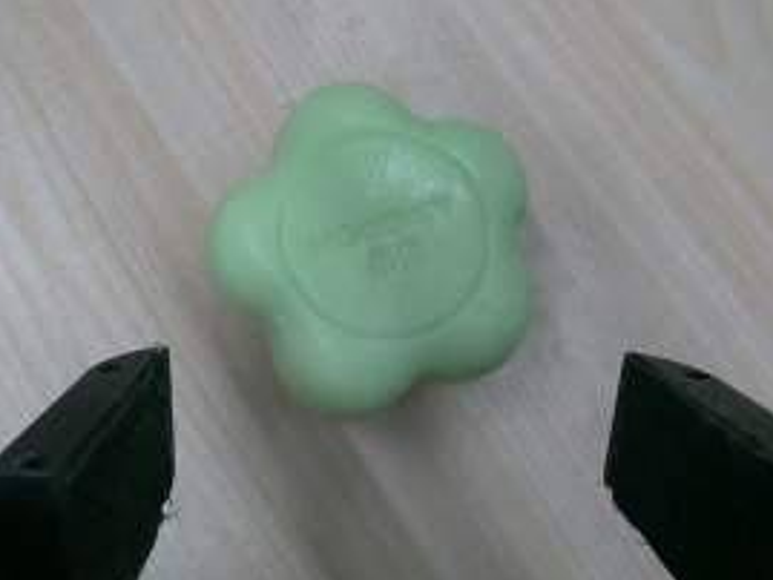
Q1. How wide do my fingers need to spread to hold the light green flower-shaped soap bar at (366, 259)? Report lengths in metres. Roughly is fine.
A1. Around 0.06 metres across.

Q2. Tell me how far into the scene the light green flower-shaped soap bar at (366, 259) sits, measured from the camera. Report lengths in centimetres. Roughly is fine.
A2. The camera is 11 centimetres from the light green flower-shaped soap bar at (366, 259).

